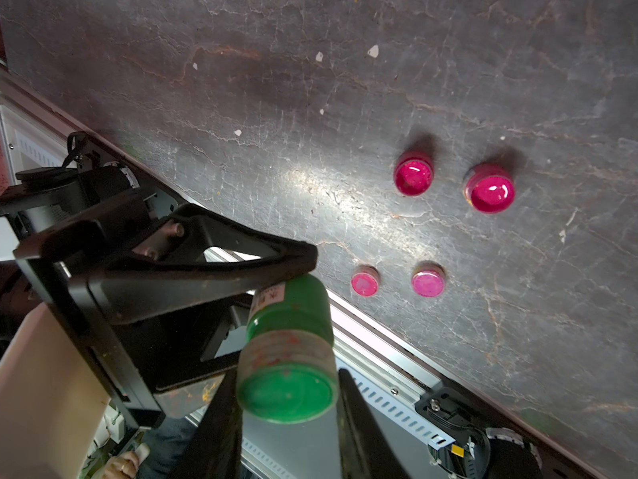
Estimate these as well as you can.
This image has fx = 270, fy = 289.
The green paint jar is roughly 3.0cm across.
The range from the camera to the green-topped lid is 8.2cm.
